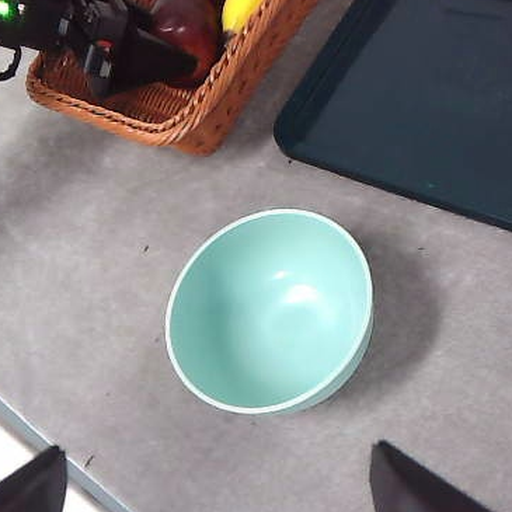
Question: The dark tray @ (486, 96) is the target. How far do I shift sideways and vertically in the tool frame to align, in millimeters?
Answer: Right 166 mm, up 55 mm

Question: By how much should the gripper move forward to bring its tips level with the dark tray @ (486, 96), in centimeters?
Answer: About 30.9 cm

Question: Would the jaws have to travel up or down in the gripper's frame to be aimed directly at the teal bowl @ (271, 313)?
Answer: Down

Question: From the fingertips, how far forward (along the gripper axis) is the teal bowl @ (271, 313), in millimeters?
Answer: About 260 mm

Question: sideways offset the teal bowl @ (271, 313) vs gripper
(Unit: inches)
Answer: Right 1.3 in

